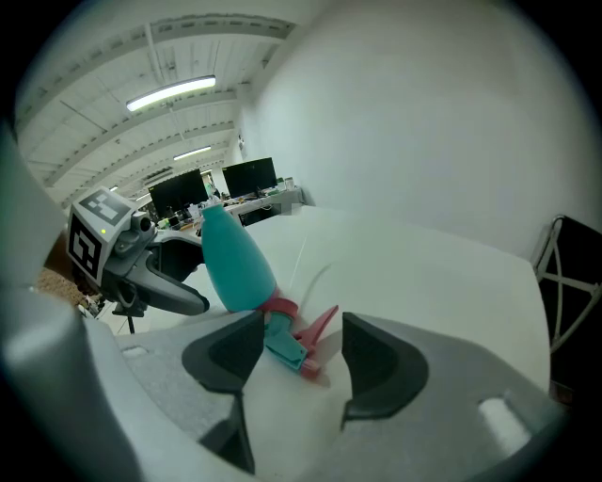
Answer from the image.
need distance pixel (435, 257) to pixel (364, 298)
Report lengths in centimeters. My estimate is 16.3 cm.
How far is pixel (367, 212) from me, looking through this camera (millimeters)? 1173 mm, roughly.
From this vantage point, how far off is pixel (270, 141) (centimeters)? Close to 188.0 cm.
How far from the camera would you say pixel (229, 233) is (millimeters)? Close to 150 mm.
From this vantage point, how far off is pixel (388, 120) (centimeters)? Roughly 67.5 cm from the viewpoint.
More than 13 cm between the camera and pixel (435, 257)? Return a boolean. True
